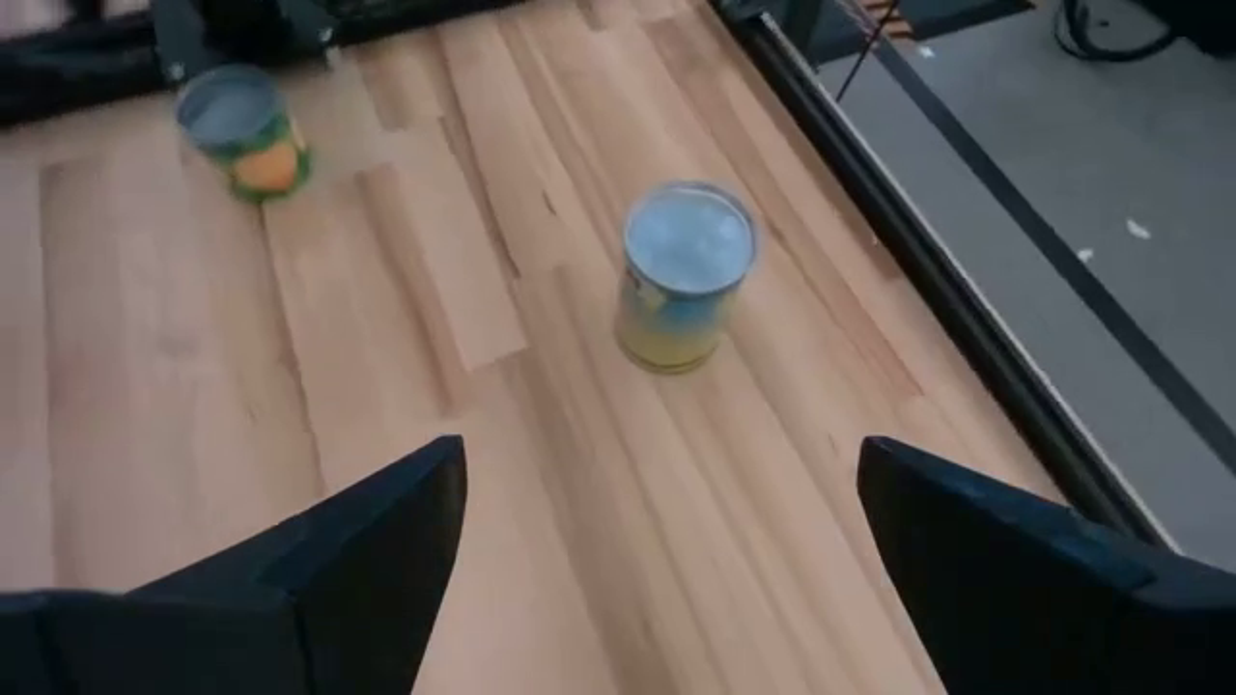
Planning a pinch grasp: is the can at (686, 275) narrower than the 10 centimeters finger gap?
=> Yes
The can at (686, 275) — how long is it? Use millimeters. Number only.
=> 109
